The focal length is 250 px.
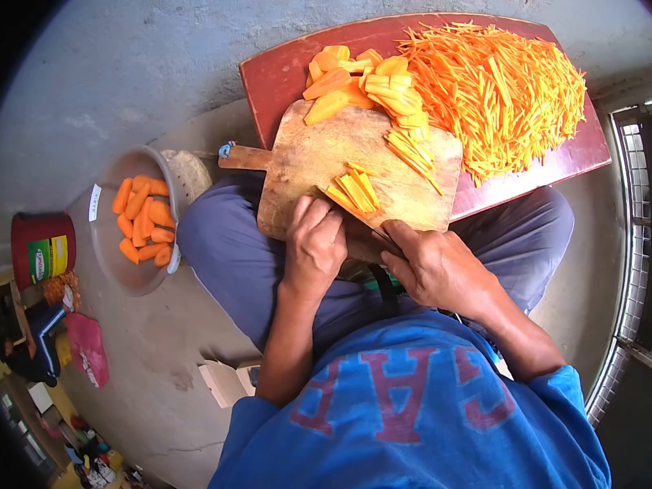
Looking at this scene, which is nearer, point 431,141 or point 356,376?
point 356,376

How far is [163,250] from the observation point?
1.775ft

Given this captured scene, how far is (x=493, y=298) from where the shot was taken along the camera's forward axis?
0.728 ft

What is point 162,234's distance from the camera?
53.5cm

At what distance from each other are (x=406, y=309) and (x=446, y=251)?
0.531 feet

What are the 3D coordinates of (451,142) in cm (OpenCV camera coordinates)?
(19.4, -16.7, 33.8)

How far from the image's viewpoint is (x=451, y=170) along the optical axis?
1.128 feet

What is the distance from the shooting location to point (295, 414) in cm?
22.5

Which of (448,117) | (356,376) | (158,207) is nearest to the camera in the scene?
(356,376)

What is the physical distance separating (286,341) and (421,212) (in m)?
0.275

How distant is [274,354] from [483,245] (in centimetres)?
40.9

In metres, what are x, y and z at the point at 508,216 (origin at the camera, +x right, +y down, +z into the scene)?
(0.346, -0.058, 0.382)

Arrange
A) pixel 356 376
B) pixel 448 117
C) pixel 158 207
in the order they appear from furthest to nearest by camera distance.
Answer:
pixel 158 207
pixel 448 117
pixel 356 376

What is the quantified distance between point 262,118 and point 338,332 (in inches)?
15.15

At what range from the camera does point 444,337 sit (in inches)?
10.99

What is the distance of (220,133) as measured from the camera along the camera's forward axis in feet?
2.834

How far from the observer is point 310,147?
1.202ft

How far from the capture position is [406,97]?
31.5 cm

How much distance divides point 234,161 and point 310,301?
258mm

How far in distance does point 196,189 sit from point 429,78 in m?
0.553

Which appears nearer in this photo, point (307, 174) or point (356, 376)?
point (356, 376)

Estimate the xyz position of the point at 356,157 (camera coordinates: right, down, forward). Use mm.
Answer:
(44, -132, 362)

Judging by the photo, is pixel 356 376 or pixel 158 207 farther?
pixel 158 207
